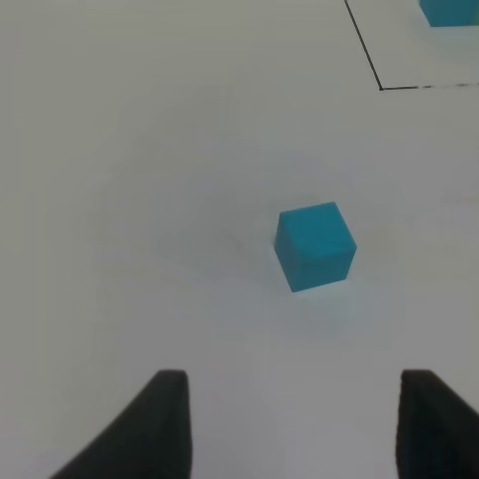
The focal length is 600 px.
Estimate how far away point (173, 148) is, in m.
0.474
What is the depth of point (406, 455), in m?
0.116
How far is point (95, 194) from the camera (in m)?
0.438
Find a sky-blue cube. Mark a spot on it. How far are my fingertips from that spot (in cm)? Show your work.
Where the fingertips would meet: pixel (300, 390), depth ≈ 12.4 cm
Sky-blue cube: pixel (313, 245), depth ≈ 37.8 cm
Forward = object depth − fingertip depth = 37.8 − 12.4 = 25.4 cm
Right of the fingertips ≈ 1.5 cm
Down from the fingertips ≈ -2.8 cm
Distance = √(forward² + right² + down²) = √(25.4² + 1.5² + (-2.8)²) = 25.6 cm
